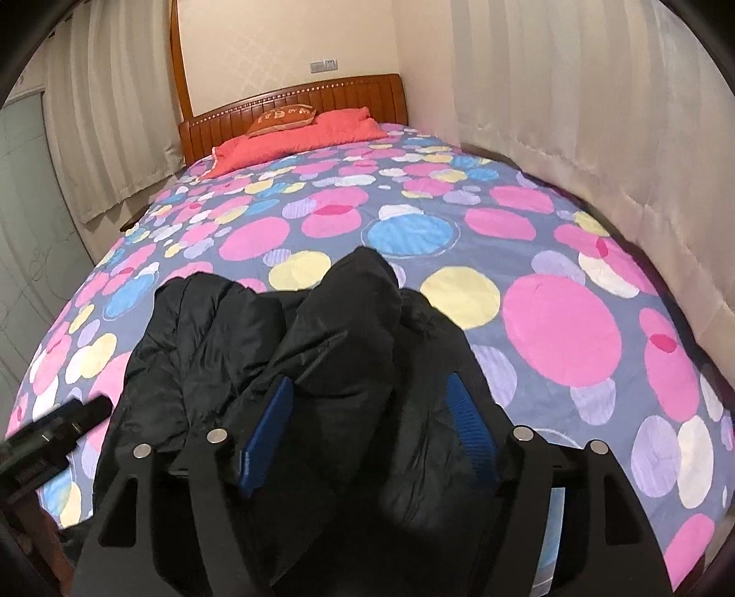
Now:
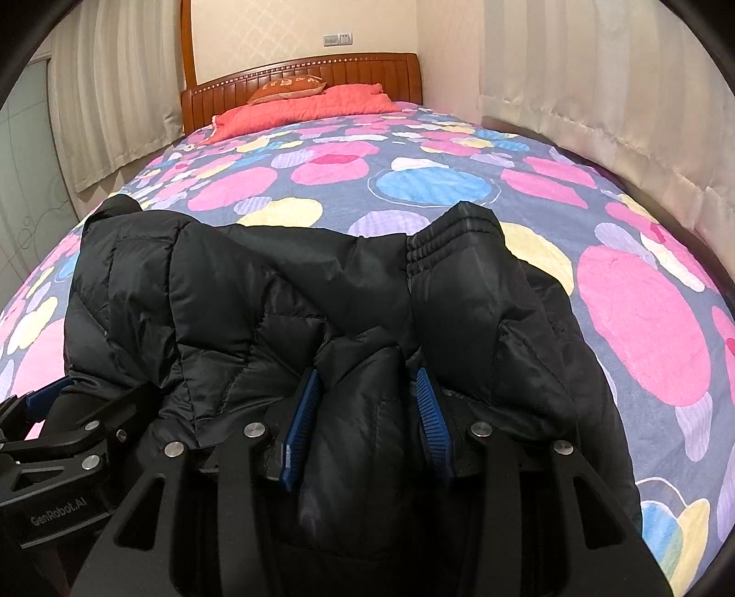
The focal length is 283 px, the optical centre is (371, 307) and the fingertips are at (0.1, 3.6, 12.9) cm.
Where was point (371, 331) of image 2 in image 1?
[354, 365]
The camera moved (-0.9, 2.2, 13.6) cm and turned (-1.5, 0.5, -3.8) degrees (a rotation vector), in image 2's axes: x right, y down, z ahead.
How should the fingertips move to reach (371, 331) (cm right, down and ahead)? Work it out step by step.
In image 1: (354, 365)
Lens distortion: too large to triangulate
Depth ≈ 11.8 cm
Right of the camera = (x - centre x) · depth / focal length = (371 - 371) · 11.8 / 283 = 0.0 cm
Down from the camera = (y - centre y) · depth / focal length = (331 - 307) · 11.8 / 283 = 1.0 cm
From the fingertips = (right, down, depth) - fingertips = (0.0, 1.0, 11.8) - (0.1, 3.6, 12.9) = (-0.1, -2.6, -1.1) cm
Between the fingers? no
